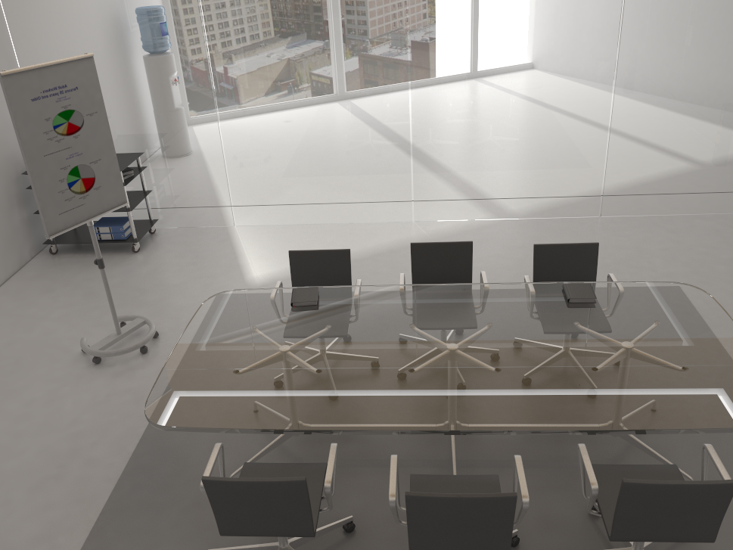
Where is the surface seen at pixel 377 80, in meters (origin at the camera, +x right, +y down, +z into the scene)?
(0.11, -1.82, 6.28)

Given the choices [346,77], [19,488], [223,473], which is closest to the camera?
[223,473]

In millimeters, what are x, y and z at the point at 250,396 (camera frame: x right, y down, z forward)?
(-562, 592, 3262)

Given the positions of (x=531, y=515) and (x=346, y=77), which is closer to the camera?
(x=531, y=515)

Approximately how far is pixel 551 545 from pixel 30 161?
3712mm

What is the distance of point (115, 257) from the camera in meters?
6.55

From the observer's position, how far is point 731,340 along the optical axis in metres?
3.46

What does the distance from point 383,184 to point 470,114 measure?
1090mm

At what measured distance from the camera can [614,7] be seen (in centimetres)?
586

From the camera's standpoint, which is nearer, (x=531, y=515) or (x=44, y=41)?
(x=531, y=515)

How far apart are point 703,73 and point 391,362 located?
14.9 ft

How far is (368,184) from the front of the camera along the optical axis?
22.2 feet

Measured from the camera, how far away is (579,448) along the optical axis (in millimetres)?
2932

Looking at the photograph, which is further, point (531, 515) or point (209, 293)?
point (209, 293)

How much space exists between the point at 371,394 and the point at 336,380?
0.70 ft

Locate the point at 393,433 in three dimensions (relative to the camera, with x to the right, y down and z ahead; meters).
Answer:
(0.12, 0.70, 2.99)

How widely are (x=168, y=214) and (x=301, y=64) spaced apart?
7.04 ft

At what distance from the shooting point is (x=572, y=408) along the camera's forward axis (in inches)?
120

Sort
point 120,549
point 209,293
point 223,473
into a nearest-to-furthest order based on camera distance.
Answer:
point 223,473, point 120,549, point 209,293

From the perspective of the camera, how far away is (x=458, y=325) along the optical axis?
3730mm

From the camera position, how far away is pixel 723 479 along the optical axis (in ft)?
8.97

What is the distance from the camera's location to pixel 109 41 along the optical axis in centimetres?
628

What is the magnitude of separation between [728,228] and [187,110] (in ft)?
17.4
